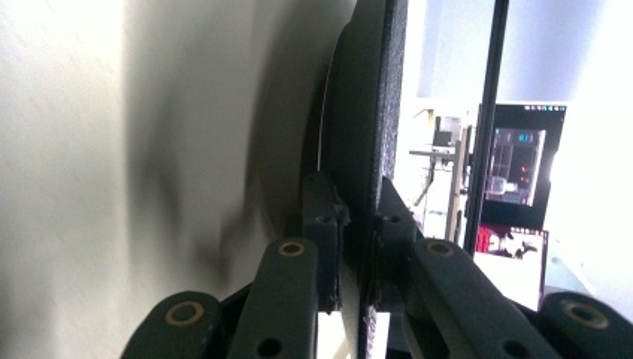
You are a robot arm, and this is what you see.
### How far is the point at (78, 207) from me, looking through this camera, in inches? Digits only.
2.7

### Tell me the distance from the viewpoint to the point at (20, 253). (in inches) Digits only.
2.4

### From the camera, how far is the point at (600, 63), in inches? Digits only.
67.9

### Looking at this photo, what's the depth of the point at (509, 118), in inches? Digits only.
65.0

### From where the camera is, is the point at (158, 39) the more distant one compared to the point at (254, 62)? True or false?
False

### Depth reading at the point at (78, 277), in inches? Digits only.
2.8

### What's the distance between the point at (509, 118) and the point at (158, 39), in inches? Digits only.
74.9

